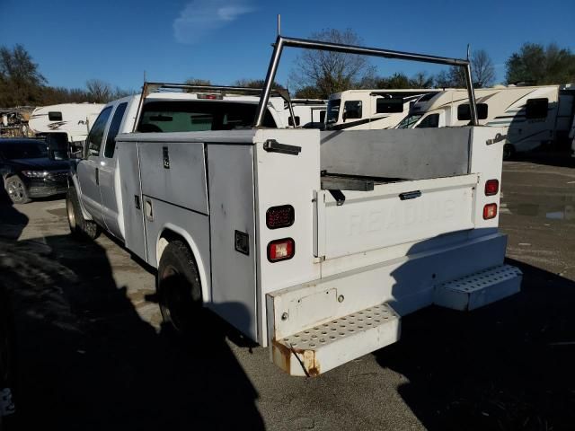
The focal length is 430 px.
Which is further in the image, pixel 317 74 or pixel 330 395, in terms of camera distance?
pixel 317 74

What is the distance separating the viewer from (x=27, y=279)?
5.32 meters

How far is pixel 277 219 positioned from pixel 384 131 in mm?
1918

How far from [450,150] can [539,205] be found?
7.59 metres

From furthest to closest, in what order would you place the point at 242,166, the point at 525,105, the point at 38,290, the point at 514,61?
the point at 514,61 > the point at 525,105 > the point at 38,290 > the point at 242,166

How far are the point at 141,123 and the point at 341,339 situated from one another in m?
3.30

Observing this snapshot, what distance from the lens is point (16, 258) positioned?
6262mm

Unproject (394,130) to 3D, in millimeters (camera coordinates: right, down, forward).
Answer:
(926, -733, 3740)

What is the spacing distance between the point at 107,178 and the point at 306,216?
9.80ft

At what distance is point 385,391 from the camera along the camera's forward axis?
296 centimetres

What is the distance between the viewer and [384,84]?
41.9 metres

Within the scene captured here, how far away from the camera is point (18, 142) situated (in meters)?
12.5

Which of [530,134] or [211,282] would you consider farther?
[530,134]

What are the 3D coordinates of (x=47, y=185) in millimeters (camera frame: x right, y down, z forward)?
(-6099, -764, 11000)

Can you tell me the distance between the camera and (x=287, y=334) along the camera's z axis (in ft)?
7.92

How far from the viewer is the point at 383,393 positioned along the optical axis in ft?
9.62

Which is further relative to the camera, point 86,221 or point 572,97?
point 572,97

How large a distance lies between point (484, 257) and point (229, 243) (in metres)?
2.09

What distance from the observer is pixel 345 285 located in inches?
104

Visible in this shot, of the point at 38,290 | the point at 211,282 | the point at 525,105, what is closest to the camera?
the point at 211,282

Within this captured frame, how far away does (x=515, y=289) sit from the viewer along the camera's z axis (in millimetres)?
3326

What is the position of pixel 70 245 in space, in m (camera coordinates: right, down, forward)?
(-3.46, 0.48, 6.91)

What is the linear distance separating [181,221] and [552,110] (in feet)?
71.1
